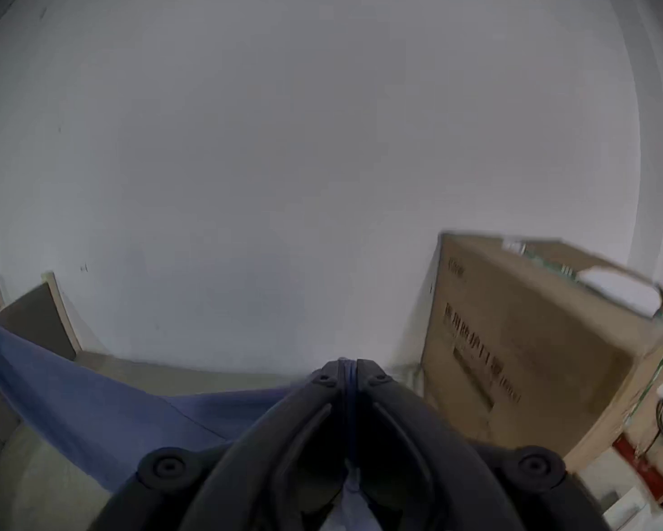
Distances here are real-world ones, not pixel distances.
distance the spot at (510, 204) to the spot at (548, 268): 36.8 cm
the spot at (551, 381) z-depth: 26.8 cm
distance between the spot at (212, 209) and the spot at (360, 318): 53.8 cm
